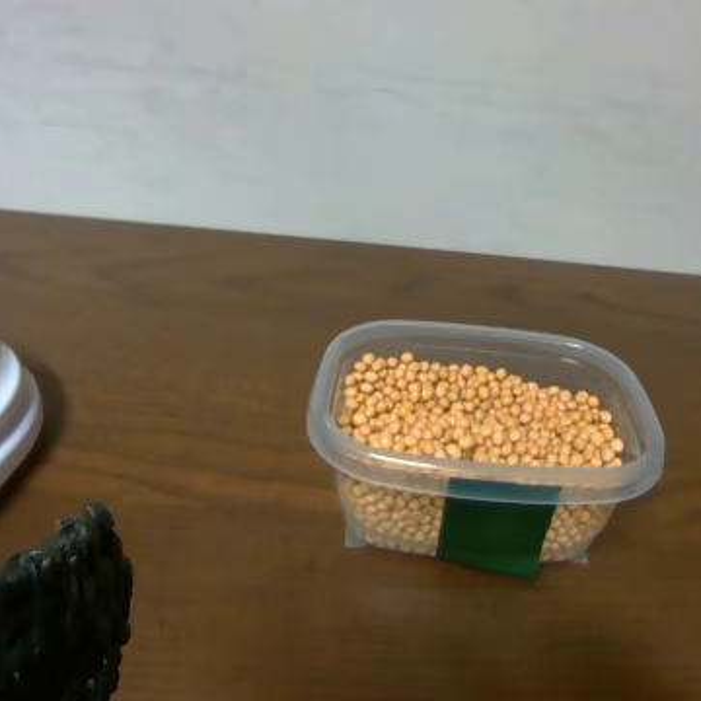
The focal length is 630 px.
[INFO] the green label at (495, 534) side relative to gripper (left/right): right
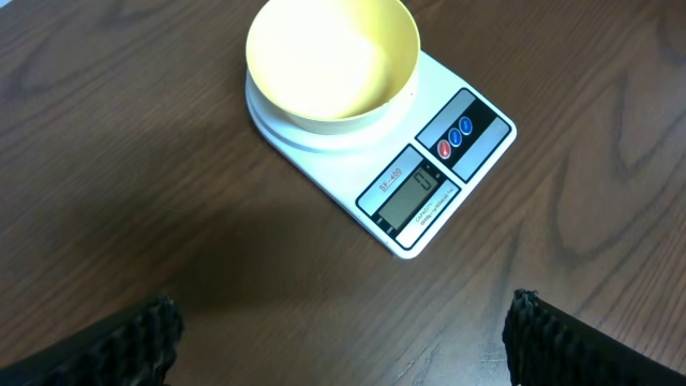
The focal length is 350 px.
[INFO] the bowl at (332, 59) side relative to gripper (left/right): left
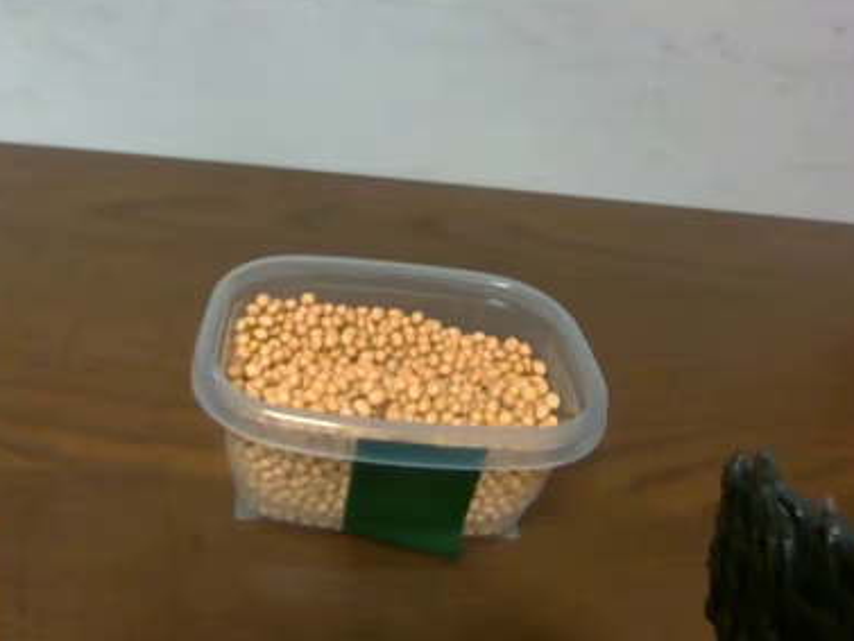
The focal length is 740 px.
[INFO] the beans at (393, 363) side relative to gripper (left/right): right
